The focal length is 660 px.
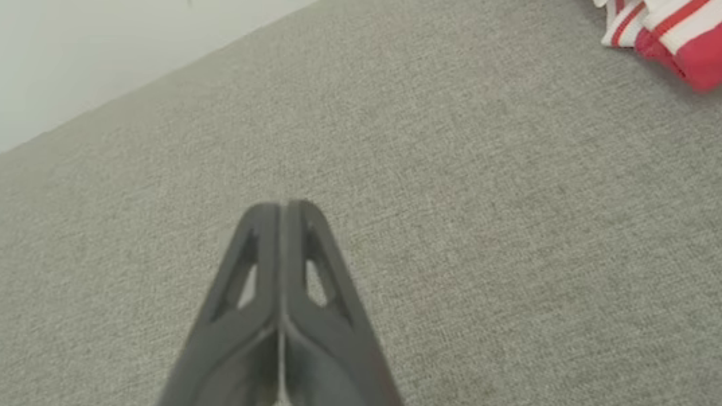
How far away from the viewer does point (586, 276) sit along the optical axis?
19.7 centimetres

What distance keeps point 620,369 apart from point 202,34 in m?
0.529

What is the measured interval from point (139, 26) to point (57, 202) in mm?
299

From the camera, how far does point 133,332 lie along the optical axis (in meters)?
0.249

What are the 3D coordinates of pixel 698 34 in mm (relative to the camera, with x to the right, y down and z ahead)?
(105, -53, 215)

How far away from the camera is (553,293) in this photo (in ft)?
0.645

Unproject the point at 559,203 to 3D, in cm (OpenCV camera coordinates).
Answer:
(6.4, 0.0, 21.8)

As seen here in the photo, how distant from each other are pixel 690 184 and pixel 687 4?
60 millimetres

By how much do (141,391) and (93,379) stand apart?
26 mm

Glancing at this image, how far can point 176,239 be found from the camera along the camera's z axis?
11.07 inches

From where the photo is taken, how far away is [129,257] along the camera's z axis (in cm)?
28.6

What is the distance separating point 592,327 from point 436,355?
44 mm

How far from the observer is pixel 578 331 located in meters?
0.186

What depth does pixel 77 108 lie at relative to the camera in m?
0.641

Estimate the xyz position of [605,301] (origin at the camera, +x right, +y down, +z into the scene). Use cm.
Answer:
(6.8, 2.7, 18.9)

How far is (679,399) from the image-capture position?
16.5cm

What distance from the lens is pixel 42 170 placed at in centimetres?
40.5

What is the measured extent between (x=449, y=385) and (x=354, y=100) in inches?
6.31
